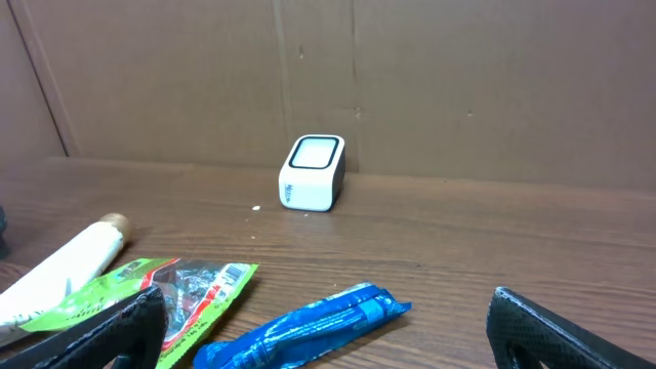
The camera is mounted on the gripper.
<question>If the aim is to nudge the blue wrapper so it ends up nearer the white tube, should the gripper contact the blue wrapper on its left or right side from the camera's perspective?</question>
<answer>Right</answer>
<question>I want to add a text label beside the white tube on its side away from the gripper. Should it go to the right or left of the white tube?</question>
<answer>Left</answer>
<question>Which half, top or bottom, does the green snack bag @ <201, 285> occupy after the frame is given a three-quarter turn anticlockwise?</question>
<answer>Top</answer>
